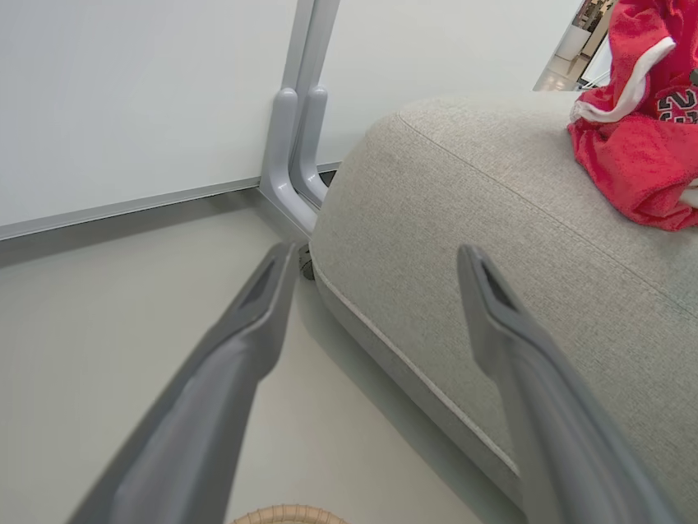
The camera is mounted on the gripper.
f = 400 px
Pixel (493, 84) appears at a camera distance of 105 cm.
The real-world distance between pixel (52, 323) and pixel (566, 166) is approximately 58 cm.
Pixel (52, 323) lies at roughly 47 cm from the camera.
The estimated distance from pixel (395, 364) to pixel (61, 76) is 46 cm.
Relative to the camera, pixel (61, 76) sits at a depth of 39 cm.
